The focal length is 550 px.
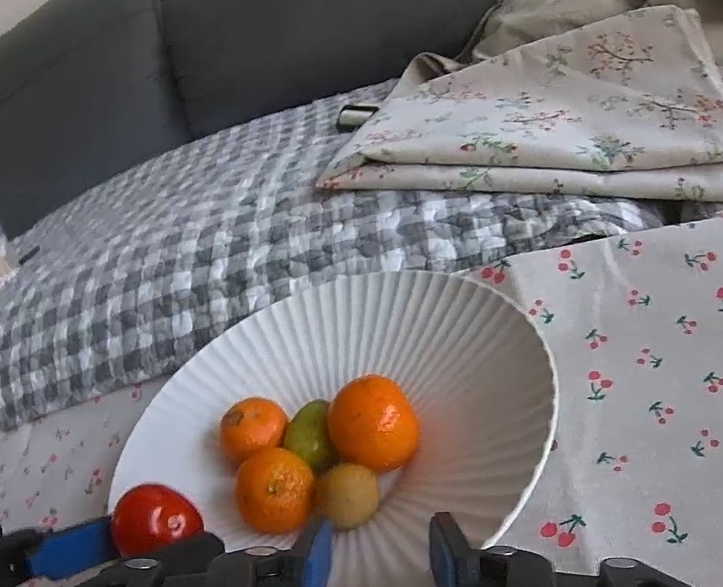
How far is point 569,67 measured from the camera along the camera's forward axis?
42.8cm

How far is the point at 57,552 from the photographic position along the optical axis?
16.6 centimetres

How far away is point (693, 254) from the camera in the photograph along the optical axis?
0.264 m

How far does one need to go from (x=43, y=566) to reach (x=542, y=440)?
0.189 m

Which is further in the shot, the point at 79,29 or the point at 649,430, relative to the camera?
the point at 79,29

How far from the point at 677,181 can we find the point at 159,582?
338mm

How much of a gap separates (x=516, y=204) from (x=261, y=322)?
173 mm

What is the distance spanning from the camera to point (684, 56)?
0.363 metres

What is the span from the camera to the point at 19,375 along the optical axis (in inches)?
16.19

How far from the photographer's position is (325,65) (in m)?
0.747

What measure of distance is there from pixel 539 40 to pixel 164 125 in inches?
24.09

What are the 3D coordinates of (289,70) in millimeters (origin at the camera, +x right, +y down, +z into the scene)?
(-106, -332, 762)

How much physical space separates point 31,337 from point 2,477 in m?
0.124

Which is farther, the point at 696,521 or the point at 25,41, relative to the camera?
the point at 25,41

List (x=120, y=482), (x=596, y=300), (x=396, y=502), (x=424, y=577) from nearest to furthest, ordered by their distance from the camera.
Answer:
(x=424, y=577), (x=396, y=502), (x=120, y=482), (x=596, y=300)

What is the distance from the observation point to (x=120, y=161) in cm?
85.0

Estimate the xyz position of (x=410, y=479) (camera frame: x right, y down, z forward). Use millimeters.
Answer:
(21, 80, 226)

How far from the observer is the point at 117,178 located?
81.3 centimetres

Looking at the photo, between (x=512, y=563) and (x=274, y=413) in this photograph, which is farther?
(x=274, y=413)

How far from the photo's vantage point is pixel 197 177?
24.29 inches

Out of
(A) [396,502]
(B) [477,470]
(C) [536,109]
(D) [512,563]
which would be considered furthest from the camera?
(C) [536,109]

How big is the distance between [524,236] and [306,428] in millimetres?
170

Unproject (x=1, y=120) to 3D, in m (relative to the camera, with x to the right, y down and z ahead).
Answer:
(-0.701, -0.377, 0.879)
